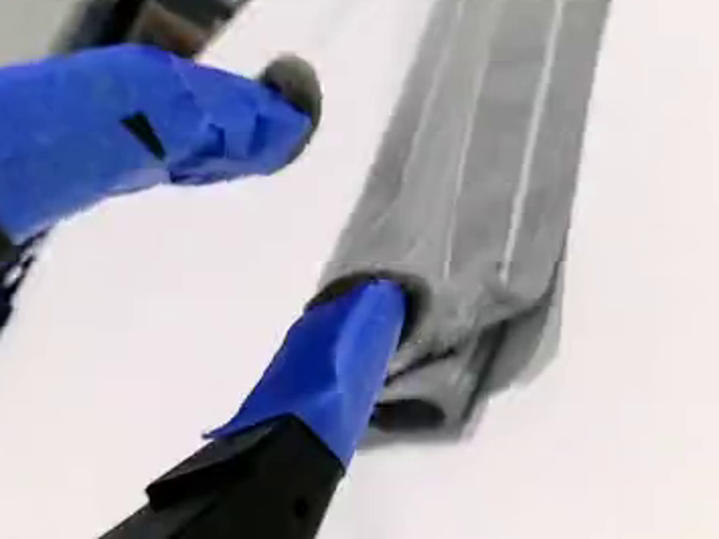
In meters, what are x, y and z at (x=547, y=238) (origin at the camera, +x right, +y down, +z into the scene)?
(0.050, -0.008, 0.239)

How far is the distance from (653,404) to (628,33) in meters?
0.119

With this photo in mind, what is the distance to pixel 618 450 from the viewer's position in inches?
7.72

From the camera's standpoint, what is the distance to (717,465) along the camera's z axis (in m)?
0.176

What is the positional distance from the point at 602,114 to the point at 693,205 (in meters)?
0.052

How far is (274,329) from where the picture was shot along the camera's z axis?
0.337 m

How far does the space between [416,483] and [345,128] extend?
0.568ft

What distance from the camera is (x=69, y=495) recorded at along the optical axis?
0.396 m

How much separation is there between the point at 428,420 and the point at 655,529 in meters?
0.079

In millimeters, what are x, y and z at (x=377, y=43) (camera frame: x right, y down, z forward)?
(7, -96, 385)

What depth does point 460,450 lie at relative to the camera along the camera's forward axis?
0.764 feet

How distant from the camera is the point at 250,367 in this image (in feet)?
1.104

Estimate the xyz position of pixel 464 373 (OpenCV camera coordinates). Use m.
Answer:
(0.027, 0.027, 0.235)

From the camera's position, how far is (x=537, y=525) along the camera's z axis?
204mm

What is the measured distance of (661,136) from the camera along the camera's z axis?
0.752 ft

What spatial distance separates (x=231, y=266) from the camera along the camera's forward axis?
0.387 meters

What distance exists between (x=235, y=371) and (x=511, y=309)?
14.0 centimetres

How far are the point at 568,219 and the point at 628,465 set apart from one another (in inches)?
2.87
